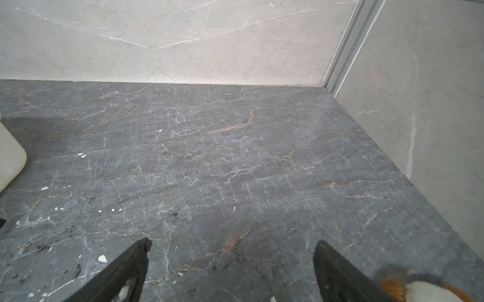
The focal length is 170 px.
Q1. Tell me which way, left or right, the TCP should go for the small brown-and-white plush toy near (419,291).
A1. Right

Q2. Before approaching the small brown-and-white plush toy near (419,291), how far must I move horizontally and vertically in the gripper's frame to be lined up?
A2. 15.2 cm to the right, then 7.3 cm down

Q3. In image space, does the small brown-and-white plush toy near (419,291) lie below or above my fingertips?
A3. Below

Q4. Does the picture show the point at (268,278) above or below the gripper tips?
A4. Below

